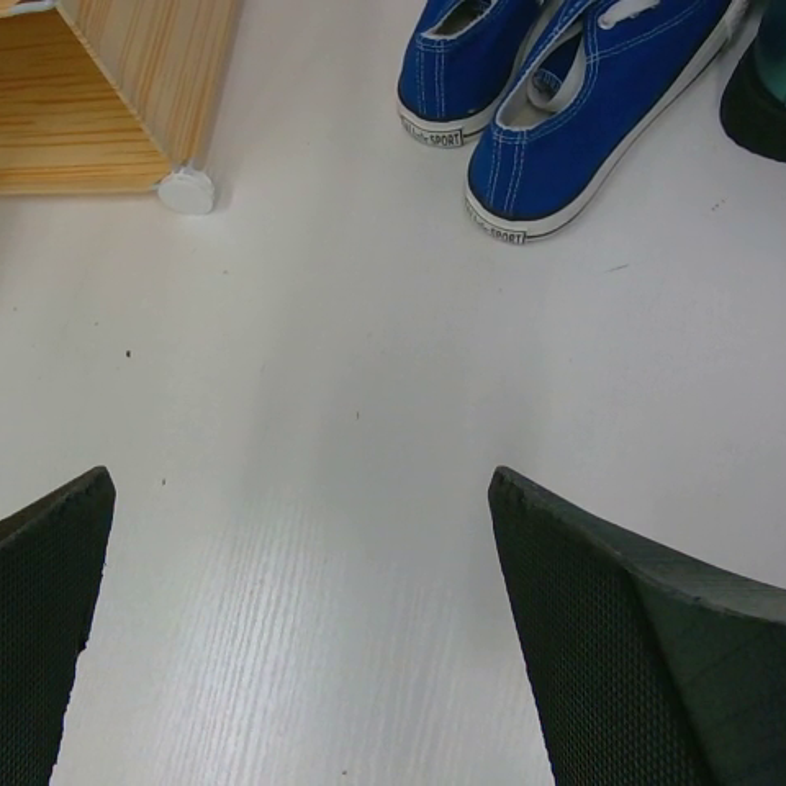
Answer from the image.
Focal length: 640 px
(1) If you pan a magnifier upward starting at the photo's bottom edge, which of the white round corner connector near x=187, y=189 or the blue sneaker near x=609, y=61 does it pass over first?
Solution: The white round corner connector.
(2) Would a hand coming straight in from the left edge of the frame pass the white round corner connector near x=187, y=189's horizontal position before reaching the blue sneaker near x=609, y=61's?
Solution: Yes.
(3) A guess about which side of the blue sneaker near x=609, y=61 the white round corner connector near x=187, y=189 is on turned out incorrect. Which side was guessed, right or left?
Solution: Right.
